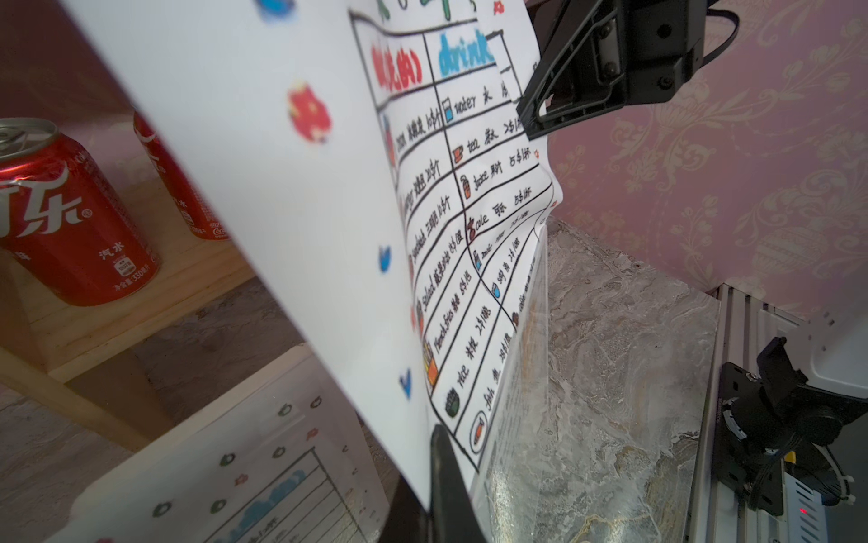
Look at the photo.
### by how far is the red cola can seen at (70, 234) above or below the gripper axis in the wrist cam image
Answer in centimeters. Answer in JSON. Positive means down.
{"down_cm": -1.6}

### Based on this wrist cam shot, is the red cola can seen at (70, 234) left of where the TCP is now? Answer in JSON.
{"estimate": true}

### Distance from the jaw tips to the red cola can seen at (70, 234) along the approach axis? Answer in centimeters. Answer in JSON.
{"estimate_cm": 12.3}

